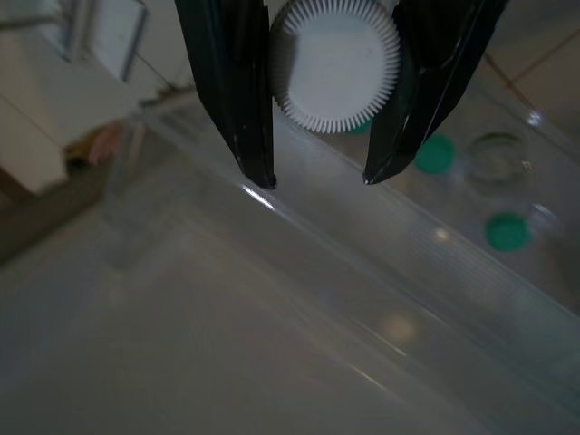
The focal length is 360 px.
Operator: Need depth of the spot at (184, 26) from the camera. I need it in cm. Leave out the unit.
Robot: 6.6
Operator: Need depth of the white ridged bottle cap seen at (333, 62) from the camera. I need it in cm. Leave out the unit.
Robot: 7.5
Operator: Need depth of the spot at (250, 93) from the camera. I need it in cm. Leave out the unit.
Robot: 7.3
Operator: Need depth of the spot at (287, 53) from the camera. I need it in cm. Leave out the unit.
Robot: 7.4
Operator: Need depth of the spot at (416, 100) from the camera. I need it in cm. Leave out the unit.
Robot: 7.3
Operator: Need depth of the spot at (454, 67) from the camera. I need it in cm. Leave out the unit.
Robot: 6.7
